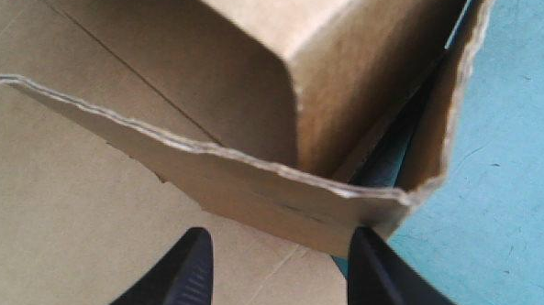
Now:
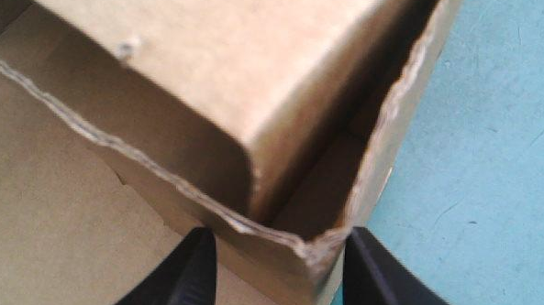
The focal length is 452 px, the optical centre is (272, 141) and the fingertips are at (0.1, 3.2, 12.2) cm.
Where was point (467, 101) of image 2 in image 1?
[502, 49]
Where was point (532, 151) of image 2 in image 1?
out of view
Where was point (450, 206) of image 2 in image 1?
[476, 149]
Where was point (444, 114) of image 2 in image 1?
[478, 61]
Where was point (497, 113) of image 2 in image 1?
[532, 61]
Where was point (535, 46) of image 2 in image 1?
out of view
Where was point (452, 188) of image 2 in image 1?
[479, 132]
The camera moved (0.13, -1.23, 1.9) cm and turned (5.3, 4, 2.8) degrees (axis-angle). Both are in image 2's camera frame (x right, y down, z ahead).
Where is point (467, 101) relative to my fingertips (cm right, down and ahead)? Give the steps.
In image 1: (502, 49)
Lens distortion: small
Without the rotation = (502, 49) rotated by (-5.3, -4, -2.8) degrees = (457, 84)
Parallax in y = 84 - 101 = -17 px
Pixels from centre = 84 - 141 = -57 px
Depth = (focal length × move down - pixels from centre × move ahead) / parallax = (452 × (-1.23) - (-57) × 1.9) / (-17) = (-555.96 - (-108.3)) / (-17) = -447.66 / (-17) = 26.3 cm
Right of the camera = (x - centre x) × depth / focal length = (467 - 272) × 26.3 / 452 = 11.3 cm
Down from the camera = (y - centre y) × depth / focal length = (101 - 141) × 26.3 / 452 = -2.3 cm
Offset = (right, down, depth) - fingertips = (11.3, -2.3, 26.3) - (0.1, 3.2, 12.2) = (11.2, -5.5, 14.1) cm
Would closing now pinch that exact spot? no
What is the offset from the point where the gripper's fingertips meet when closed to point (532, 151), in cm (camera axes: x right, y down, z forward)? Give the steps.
In image 1: out of view, so can't triangulate
Depth ≈ 25.8 cm
Right of the camera = (x - centre x) × depth / focal length = (532 - 272) × 25.8 / 452 = 14.8 cm
Down from the camera = (y - centre y) × depth / focal length = (151 - 141) × 25.8 / 452 = 0.6 cm
Offset = (right, down, depth) - fingertips = (14.8, 0.6, 25.8) - (0.1, 3.2, 12.2) = (14.7, -2.6, 13.6) cm
Would closing now pinch that exact spot? no
